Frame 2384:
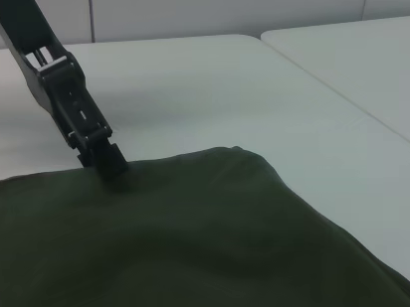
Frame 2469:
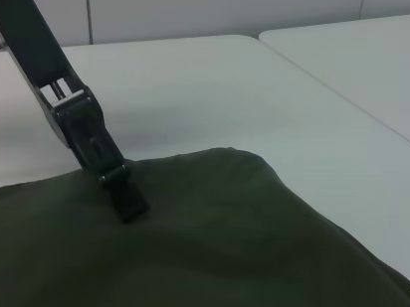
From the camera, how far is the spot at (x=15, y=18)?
39 cm
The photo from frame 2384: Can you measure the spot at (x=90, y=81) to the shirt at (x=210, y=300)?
36 cm
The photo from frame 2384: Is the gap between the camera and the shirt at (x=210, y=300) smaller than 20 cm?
No
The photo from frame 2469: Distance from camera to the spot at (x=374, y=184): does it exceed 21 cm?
Yes
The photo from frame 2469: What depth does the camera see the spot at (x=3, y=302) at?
34 cm
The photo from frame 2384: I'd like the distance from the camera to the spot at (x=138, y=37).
76 cm
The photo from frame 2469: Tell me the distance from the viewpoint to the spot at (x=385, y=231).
41 cm
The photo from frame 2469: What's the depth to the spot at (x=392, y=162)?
50 cm
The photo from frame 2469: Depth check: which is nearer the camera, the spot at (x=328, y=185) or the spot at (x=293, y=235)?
The spot at (x=293, y=235)
